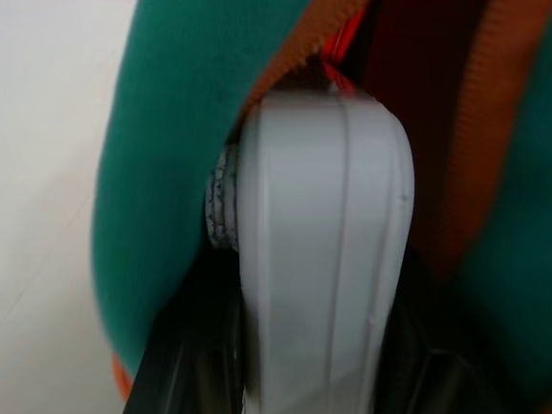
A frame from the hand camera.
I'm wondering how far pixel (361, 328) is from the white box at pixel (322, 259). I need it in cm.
roughly 1.5 cm
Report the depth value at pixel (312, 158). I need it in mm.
Looks like 57 mm.
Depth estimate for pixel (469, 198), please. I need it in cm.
Roughly 6.9 cm from the viewpoint.
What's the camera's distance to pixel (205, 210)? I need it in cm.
Its depth is about 6.6 cm.
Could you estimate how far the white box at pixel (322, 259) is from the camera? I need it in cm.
The depth is 5.8 cm.
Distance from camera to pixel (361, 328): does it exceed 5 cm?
yes
